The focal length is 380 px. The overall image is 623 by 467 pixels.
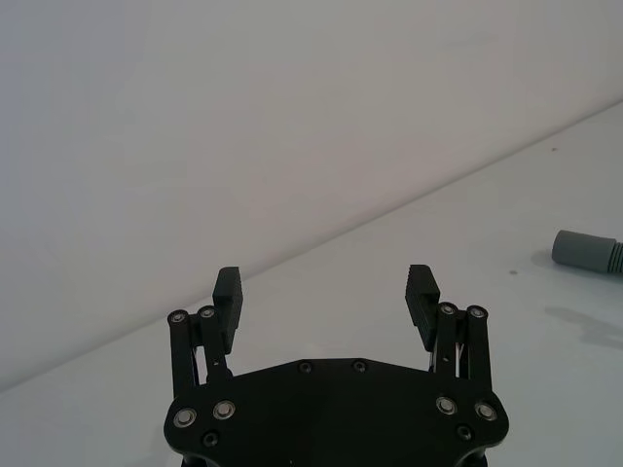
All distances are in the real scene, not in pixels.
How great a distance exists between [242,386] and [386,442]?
41 millimetres

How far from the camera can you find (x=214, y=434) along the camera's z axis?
0.095 metres

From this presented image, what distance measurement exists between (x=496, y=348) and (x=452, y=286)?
0.234 ft

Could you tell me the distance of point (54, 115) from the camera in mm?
282

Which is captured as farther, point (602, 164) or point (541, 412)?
point (602, 164)

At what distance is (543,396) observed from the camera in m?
0.221

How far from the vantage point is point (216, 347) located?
0.436ft

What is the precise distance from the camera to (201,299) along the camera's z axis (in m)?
0.406

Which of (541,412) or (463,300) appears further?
(463,300)

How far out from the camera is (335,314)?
1.062 feet

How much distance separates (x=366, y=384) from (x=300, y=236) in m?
0.327

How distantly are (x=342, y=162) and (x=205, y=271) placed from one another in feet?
0.602

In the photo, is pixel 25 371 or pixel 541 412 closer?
pixel 541 412

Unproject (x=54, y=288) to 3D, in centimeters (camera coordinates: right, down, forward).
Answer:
(-22.2, 4.7, 32.9)

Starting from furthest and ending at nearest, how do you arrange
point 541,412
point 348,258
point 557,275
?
1. point 348,258
2. point 557,275
3. point 541,412

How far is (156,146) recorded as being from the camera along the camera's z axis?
32.4 centimetres

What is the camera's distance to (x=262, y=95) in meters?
0.344

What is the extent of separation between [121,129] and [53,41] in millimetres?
71

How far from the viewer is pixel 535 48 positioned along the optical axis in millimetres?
475

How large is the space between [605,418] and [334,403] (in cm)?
19.1

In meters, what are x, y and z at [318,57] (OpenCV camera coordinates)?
(0.007, -0.162, 0.350)

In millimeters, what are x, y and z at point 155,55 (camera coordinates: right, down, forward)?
(-121, -139, 295)

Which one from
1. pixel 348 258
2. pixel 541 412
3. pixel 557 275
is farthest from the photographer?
pixel 348 258
